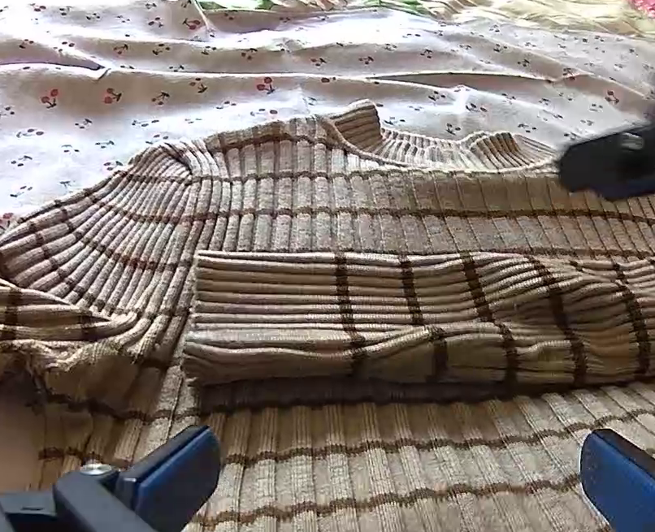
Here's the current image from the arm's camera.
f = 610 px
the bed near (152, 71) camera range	43 cm
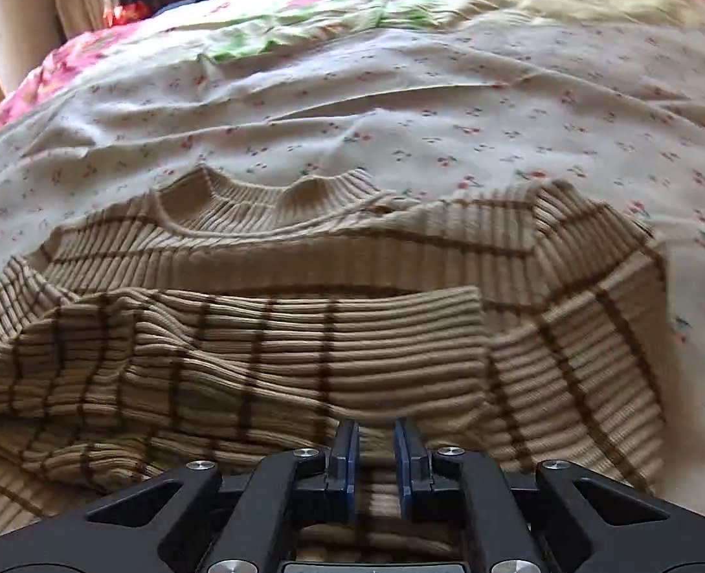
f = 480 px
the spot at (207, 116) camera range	42 cm
